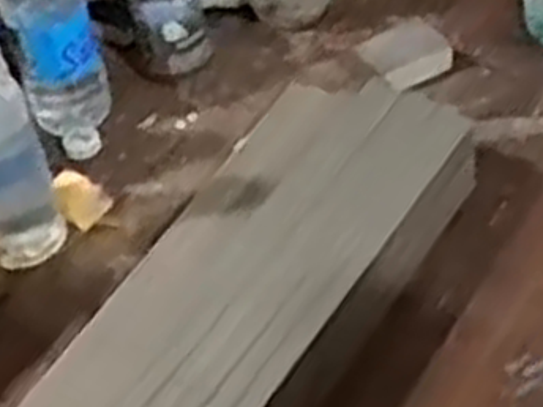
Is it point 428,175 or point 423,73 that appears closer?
point 428,175

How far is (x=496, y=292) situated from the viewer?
809 millimetres

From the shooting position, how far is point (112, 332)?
73.8 centimetres

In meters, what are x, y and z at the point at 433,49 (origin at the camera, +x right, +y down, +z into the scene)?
(0.129, -0.122, 0.963)

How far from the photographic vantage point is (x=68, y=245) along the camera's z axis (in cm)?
89.0

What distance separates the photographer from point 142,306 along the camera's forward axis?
0.753m

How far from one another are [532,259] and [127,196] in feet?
0.996

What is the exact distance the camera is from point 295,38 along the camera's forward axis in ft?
3.541

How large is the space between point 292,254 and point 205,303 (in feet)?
0.239

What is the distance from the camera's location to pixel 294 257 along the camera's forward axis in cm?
79.7

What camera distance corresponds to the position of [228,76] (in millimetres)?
1027

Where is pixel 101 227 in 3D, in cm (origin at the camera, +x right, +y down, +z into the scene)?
(-12.6, 1.8, 89.6)

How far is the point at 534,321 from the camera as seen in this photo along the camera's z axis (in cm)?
77.7

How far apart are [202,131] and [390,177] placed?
7.25 inches

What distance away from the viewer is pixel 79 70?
96.0cm

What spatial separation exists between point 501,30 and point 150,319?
0.553 metres

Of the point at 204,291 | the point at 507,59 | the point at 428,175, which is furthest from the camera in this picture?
the point at 507,59

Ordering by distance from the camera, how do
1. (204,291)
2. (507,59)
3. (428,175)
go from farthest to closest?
(507,59), (428,175), (204,291)

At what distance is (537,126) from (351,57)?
0.557 ft

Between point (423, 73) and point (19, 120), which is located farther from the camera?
point (423, 73)

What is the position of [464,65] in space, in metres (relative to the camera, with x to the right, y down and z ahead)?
(0.155, -0.110, 0.968)

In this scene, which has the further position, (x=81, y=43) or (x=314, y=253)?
(x=81, y=43)

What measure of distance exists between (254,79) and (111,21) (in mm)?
136
